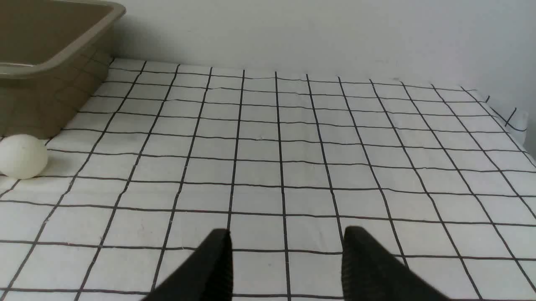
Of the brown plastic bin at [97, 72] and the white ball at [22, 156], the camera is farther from the brown plastic bin.
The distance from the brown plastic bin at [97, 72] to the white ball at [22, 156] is 0.177 m.
